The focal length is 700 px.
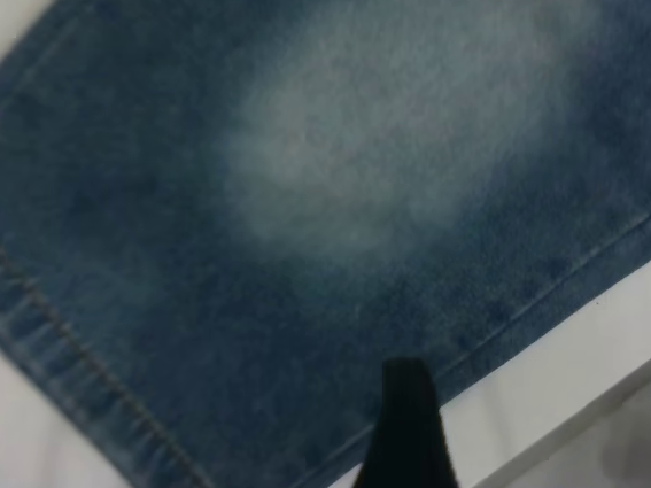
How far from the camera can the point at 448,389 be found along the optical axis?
10.33 inches

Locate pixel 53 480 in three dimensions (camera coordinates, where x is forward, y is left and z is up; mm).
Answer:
(246, 95, -82)

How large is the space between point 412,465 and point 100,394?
18.0 cm

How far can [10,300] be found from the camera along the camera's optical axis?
0.24m

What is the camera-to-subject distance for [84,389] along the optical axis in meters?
0.24

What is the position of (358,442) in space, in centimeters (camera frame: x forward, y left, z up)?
(25.6, -1.2, -7.2)

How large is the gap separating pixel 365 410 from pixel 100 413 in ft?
0.31

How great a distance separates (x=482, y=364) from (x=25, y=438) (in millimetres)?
165

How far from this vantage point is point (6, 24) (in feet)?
0.79

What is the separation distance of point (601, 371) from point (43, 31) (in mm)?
243

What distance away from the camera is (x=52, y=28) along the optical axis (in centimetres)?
24.1

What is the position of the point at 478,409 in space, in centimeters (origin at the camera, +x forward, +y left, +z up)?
(27.2, -5.9, -6.4)

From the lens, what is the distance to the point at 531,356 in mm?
277

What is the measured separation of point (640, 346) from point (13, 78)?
0.838 ft

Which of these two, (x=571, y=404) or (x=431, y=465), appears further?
(x=571, y=404)

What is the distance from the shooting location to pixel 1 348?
0.24m

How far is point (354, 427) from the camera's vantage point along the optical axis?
0.842ft

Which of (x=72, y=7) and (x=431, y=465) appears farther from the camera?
(x=72, y=7)

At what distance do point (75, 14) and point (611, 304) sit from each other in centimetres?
22.7

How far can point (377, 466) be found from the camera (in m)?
0.09
